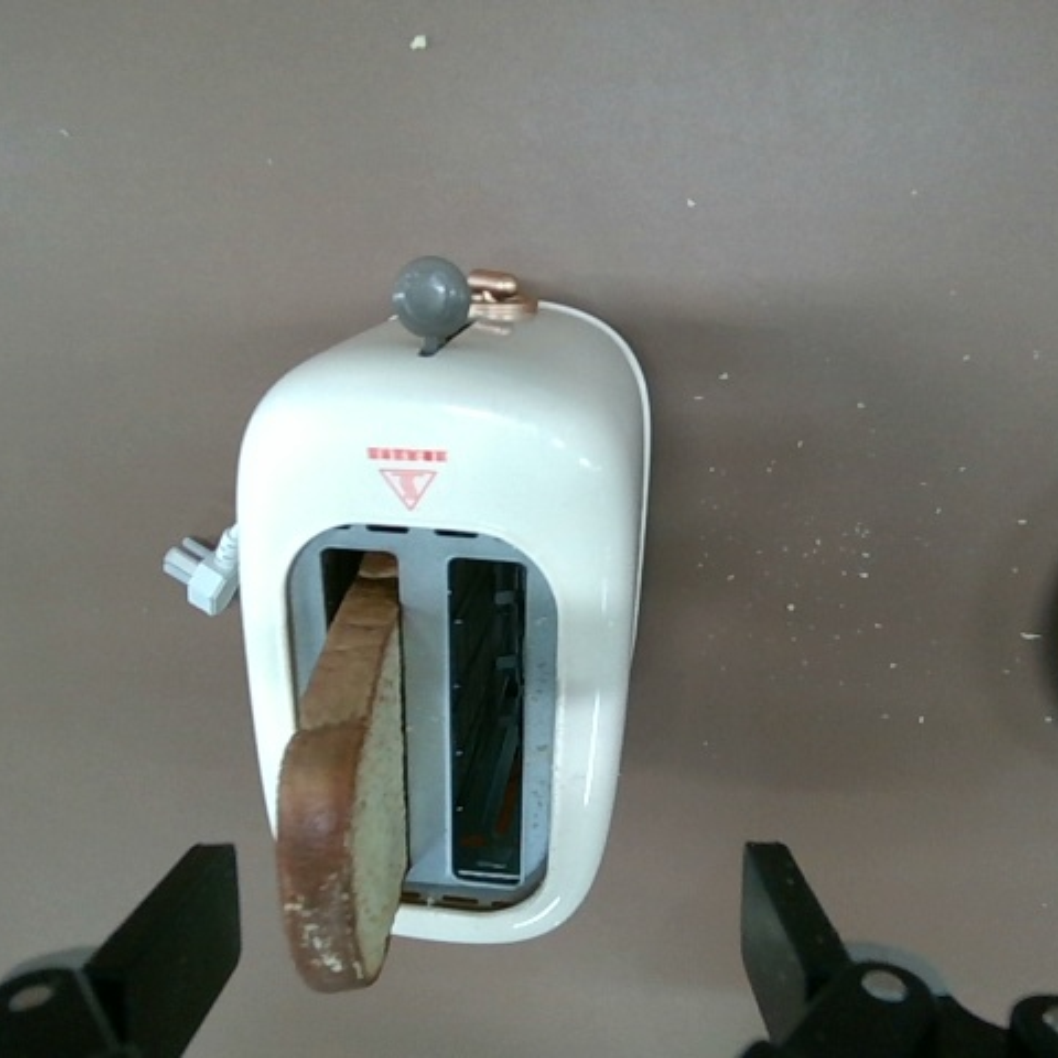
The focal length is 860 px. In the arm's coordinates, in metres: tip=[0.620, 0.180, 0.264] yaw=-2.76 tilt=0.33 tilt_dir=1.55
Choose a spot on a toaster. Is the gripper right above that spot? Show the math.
Toaster: at (585, 530)
Spot straight below the gripper: (559, 606)
Offset right in the image ~ 0.008 m
Offset up in the image ~ 0.025 m
Image right, in the arm's axes = (cos(yaw), sin(yaw)) = (cos(-2.76), sin(-2.76)) = (-0.928, -0.372)
Image up, in the arm's axes = (-sin(yaw), cos(yaw)) = (0.372, -0.928)
Move = offset right * image right + offset up * image up = 0.008 * (-0.928, -0.372) + 0.025 * (0.372, -0.928) = (0.002, -0.026) m
New position = tip + move = (0.620, 0.180) + (0.002, -0.026) = (0.622, 0.154) m
Length of the move = sqrt(0.002**2 + (-0.026)**2) = 0.026 m
Lined up (within 0.02 m)? 0.026 >= 0.02, so no
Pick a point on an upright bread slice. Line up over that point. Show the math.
Upright bread slice: at (347, 816)
Spot straight below the gripper: (559, 606)
Offset right in the image ~ -0.049 m
Offset up in the image ~ -0.030 m
Image right, in the arm's axes = (cos(yaw), sin(yaw)) = (cos(-2.76), sin(-2.76)) = (-0.928, -0.372)
Image up, in the arm's axes = (-sin(yaw), cos(yaw)) = (0.372, -0.928)
Move = offset right * image right + offset up * image up = -0.049 * (-0.928, -0.372) + (-0.030) * (0.372, -0.928) = (0.034, 0.046) m
New position = tip + move = (0.620, 0.180) + (0.034, 0.046) = (0.654, 0.226) m
Length of the move = sqrt(0.034**2 + 0.046**2) = 0.057 m
Lined up to begin with (within 0.02 m)? 0.057 >= 0.02, so no
